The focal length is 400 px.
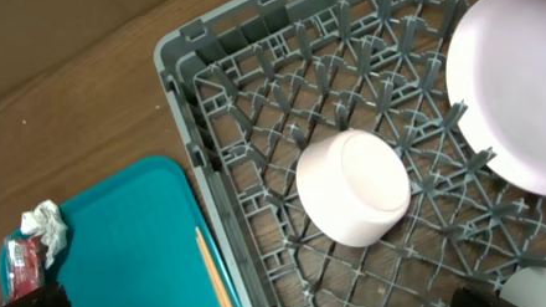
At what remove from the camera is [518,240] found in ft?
1.396

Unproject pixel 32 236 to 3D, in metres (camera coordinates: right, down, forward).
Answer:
(-0.321, 0.111, 0.524)

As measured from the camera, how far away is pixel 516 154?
39.0 cm

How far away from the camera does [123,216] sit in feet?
1.776

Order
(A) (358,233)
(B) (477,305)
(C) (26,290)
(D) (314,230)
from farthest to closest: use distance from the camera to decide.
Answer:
(C) (26,290), (D) (314,230), (A) (358,233), (B) (477,305)

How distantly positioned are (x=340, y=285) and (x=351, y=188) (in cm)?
15.1

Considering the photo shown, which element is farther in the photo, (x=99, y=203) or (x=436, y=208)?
(x=99, y=203)

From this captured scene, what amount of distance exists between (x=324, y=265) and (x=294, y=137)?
153 millimetres

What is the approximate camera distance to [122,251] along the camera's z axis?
0.530 meters

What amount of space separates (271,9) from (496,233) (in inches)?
14.10

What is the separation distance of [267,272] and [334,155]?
6.99 inches

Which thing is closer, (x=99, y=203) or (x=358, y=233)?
(x=358, y=233)

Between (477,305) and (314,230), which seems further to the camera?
(314,230)

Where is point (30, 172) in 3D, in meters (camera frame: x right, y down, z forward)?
(-0.367, 0.028, 0.595)

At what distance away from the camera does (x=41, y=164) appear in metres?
0.593

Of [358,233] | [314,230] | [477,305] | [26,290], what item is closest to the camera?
[477,305]

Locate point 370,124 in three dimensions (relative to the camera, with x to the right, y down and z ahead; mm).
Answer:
(117, -34, 491)

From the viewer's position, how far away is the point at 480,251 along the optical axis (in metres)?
0.432

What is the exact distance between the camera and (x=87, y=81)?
2.005 feet

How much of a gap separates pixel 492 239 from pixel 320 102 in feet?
0.799

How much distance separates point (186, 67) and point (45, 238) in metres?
0.291

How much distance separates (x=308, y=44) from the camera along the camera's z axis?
0.502m

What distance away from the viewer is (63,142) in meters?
0.595
